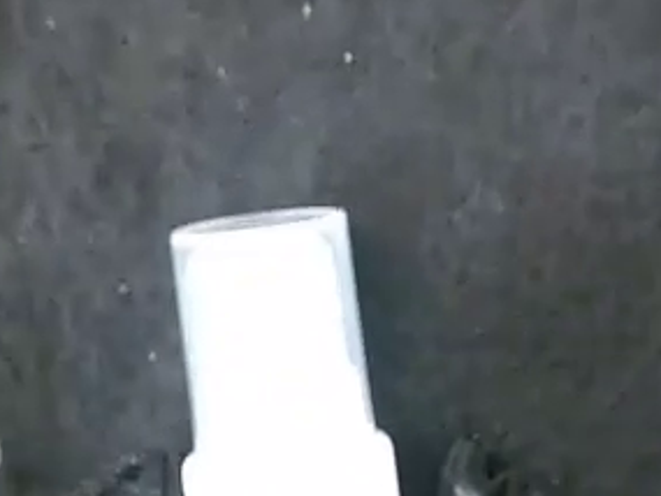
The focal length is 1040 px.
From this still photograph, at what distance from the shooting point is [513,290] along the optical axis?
10.9 cm

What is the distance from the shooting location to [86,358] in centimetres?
11.2

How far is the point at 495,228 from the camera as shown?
0.107 meters

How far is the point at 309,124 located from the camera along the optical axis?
0.344 ft

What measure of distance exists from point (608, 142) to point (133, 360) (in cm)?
5.4

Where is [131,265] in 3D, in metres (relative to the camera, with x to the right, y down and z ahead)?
(-0.021, 0.002, 0.109)

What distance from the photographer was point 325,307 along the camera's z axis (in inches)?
3.89

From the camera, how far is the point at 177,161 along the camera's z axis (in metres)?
0.106

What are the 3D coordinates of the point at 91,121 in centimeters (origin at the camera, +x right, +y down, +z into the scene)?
(-2.4, -1.3, 10.5)

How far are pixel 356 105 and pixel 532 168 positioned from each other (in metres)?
0.018

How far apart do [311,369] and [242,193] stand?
0.020 m

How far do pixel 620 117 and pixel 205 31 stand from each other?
0.041m

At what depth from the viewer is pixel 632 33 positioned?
0.103 m

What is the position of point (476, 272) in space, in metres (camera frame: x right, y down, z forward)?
(0.015, 0.003, 0.108)

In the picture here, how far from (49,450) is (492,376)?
0.050 m

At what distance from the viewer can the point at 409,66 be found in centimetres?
10.3

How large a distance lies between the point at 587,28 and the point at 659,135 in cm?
1.3

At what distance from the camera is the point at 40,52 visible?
4.07 inches
